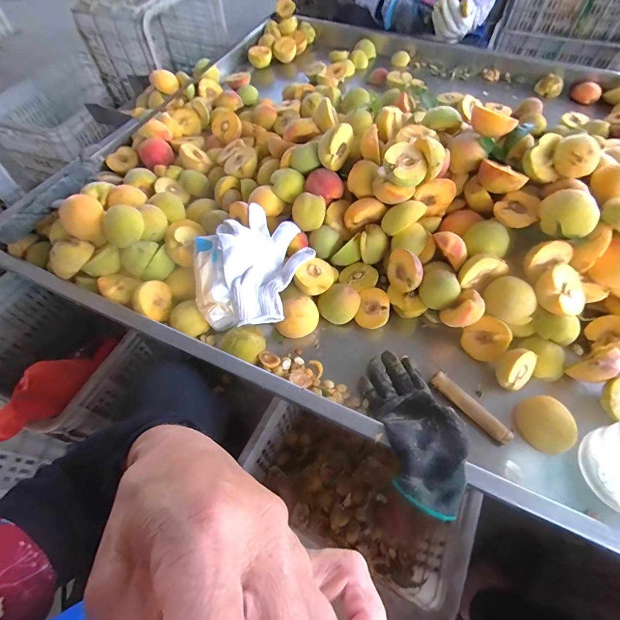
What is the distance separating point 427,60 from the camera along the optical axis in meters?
0.998

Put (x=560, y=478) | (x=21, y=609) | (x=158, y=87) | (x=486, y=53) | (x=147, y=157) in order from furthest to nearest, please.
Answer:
1. (x=486, y=53)
2. (x=158, y=87)
3. (x=147, y=157)
4. (x=560, y=478)
5. (x=21, y=609)

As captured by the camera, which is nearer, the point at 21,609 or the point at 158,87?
the point at 21,609

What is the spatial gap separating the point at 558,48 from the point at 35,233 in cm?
203.7

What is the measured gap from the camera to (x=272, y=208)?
0.570m

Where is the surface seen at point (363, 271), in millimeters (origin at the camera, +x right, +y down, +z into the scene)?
(85, -61, 537)

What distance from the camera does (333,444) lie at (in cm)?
72.8

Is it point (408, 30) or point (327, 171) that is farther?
point (408, 30)

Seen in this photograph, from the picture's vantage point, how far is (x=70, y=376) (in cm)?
63.0

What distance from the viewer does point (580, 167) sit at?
0.459m

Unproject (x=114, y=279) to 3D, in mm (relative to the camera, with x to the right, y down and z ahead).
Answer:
(-298, -46, 511)

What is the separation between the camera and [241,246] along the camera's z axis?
486 millimetres

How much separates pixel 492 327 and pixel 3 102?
2050 mm

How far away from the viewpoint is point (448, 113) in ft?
1.800

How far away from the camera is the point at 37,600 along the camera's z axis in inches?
8.83

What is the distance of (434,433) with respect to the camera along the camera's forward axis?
15.41 inches

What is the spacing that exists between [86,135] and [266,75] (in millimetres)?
697

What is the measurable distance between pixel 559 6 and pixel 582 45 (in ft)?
0.627

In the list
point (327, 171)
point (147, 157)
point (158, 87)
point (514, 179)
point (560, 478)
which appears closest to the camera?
point (560, 478)

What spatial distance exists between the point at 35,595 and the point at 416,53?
4.411 ft

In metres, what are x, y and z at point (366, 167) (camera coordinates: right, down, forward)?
(0.091, -0.230, 0.542)

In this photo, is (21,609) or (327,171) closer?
(21,609)

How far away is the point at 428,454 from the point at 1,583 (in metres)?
0.355
